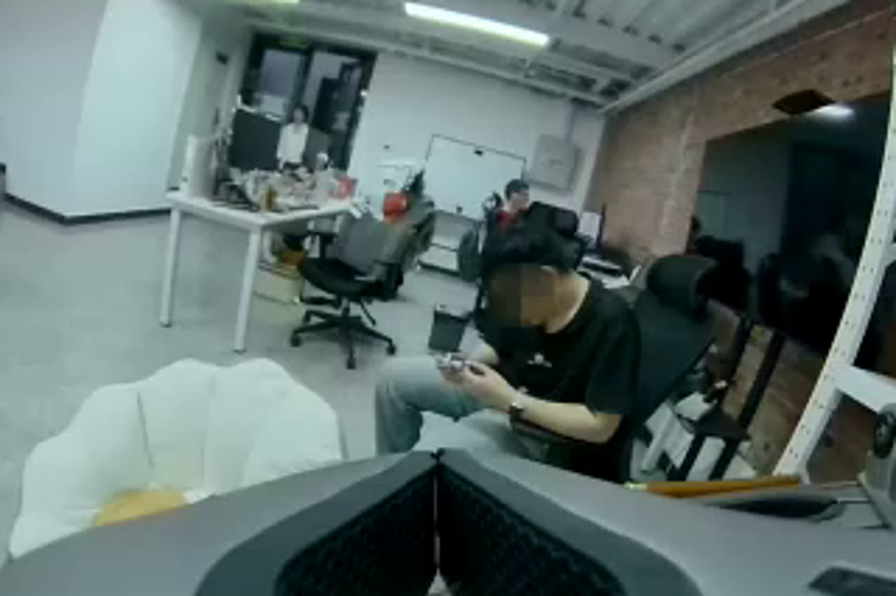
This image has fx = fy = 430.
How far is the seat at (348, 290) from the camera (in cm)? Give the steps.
True span ≈ 46.8 cm
Edge pixels: (306, 282), (385, 297)
Apparent span = √((385 − 306)² + (297 − 282)²) = 80 px
Distance from the camera = focal length × true span ÷ apparent span = 430 × 46.8 ÷ 80 = 251.6 cm
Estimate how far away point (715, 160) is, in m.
1.737
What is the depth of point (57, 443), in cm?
77.9
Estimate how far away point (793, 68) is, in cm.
177.9
